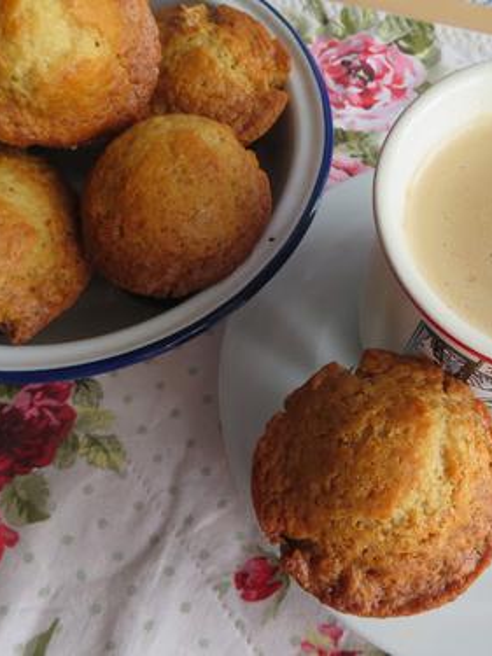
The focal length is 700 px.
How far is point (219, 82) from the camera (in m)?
0.23
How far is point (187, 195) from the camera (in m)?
0.20
